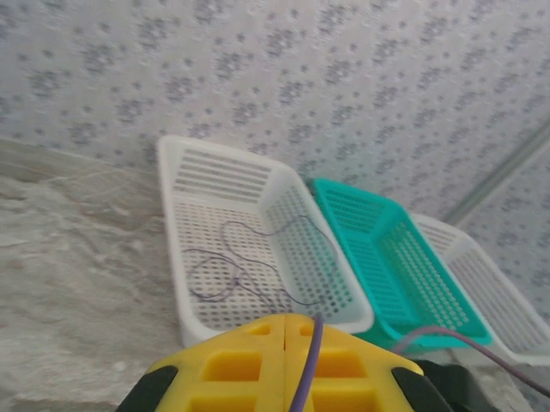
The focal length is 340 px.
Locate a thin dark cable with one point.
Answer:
(308, 365)

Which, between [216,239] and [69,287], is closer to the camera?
[69,287]

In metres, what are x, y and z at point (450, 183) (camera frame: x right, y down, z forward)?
(0.434, -0.059, 0.848)

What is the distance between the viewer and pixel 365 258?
0.740 meters

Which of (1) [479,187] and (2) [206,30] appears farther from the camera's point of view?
(1) [479,187]

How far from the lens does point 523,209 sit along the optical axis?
2.610 ft

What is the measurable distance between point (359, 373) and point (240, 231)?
54.1 cm

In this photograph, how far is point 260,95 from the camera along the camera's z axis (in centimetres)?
57.2

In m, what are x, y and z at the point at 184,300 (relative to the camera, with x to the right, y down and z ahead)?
(-0.092, 0.092, 0.328)

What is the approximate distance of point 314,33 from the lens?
522 mm

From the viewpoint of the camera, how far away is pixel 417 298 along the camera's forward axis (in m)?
0.676

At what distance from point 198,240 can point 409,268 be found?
447mm

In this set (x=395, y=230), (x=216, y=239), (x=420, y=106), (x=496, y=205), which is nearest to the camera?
(x=216, y=239)

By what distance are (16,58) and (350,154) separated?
0.573 metres

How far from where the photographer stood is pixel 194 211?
58.0 centimetres

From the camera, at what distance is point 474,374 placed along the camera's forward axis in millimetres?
635

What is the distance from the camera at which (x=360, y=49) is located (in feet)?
1.826

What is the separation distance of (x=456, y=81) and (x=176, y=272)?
62.1 centimetres
